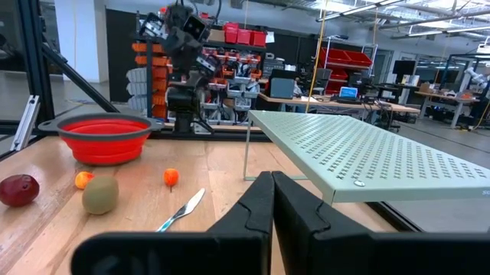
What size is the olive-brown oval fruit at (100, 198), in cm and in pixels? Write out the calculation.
Real span ≈ 5.9 cm
Edge pixels: (100, 176), (100, 214)
Apparent span = 214 − 176 = 38 px
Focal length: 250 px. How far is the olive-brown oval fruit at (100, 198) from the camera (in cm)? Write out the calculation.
Distance from the camera = focal length × real span / apparent span = 250 × 5.9 / 38 = 38.8 cm
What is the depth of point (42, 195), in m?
0.407
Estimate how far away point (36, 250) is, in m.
0.297
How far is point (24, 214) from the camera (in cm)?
35.8
